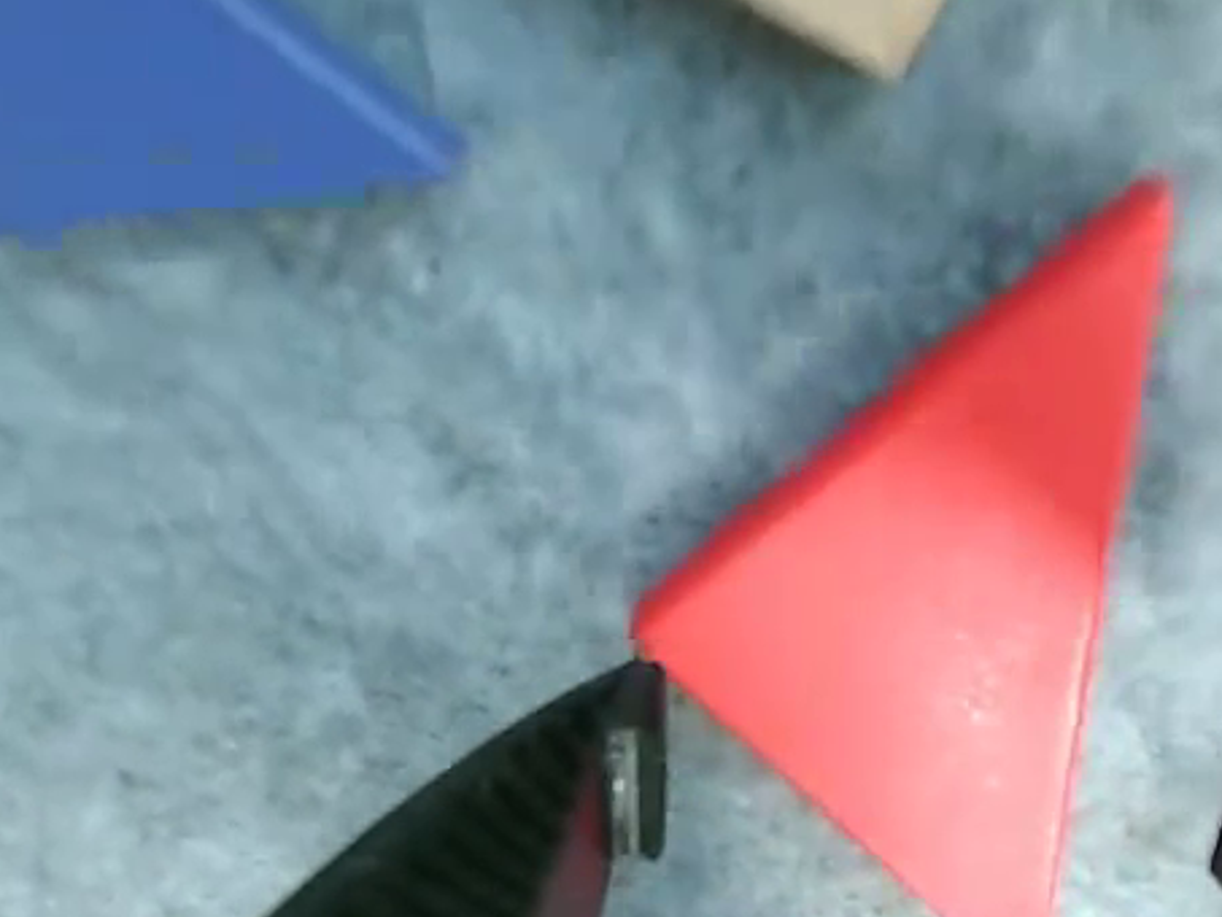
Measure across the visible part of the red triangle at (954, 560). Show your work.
Real span ≈ 3.7 cm
Opposite edges: (729, 522), (1101, 585)
Apparent span = √((1101 - 729)² + (585 - 522)²) = 377 px
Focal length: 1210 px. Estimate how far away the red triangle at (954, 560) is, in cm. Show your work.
Distance from the camera = focal length · real span / apparent span = 1210 · 3.7 / 377 = 11.9 cm
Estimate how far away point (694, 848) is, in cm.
14.8
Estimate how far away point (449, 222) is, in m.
0.117
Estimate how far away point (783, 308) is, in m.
0.120
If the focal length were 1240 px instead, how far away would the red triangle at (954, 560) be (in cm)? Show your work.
Distance from the camera = focal length · real span / apparent span = 1240 · 3.7 / 377 = 12.2 cm
